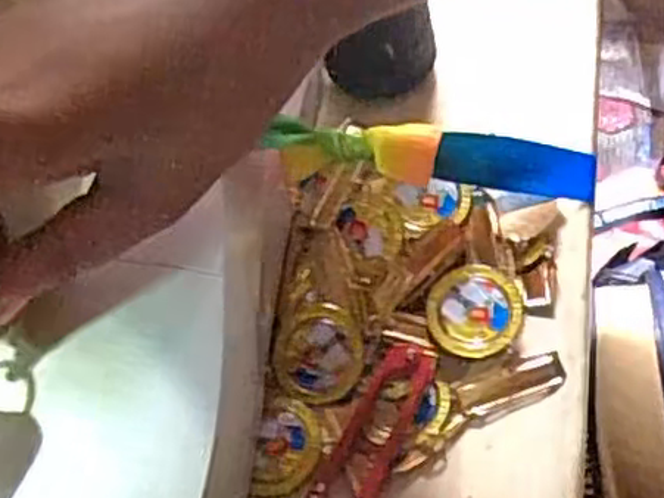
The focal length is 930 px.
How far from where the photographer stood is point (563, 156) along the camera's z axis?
39.2cm

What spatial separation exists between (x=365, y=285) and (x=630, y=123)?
2.837 ft

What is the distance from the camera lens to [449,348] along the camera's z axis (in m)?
0.362

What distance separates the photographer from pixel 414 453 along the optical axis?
35.2cm

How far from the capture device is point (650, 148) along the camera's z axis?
113.1cm

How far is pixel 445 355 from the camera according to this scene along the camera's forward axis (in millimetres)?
362

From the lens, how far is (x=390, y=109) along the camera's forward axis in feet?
1.439

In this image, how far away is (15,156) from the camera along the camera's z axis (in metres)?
0.228

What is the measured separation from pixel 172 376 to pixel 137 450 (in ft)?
0.078

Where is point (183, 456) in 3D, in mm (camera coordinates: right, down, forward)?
(-43, 62, 290)

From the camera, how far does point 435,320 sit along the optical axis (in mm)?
367

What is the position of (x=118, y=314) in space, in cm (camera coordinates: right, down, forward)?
(-6.6, 2.0, 30.7)

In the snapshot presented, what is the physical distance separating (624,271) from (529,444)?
64.5cm

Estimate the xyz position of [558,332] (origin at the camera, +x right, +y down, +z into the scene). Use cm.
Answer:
(9.2, 3.4, 36.8)

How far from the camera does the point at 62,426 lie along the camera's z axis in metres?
0.292

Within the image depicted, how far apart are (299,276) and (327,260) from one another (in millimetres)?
13
